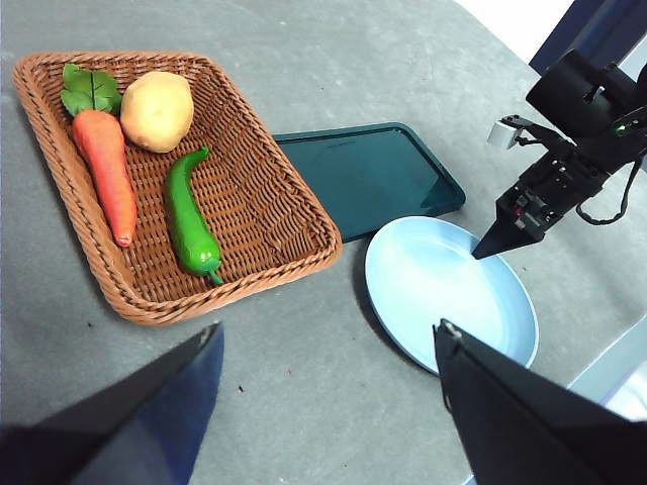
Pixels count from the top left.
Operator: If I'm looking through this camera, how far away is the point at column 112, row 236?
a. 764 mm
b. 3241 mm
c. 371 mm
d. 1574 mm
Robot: c
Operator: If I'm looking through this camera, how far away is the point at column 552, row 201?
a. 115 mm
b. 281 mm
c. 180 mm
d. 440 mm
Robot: d
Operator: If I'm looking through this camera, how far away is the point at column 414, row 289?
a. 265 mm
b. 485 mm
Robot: b
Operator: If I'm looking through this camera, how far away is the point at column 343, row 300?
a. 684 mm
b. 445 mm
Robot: b
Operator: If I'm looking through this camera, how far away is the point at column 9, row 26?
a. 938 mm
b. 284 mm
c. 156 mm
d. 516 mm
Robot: d
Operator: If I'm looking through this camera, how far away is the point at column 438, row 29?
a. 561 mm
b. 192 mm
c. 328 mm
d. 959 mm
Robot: d
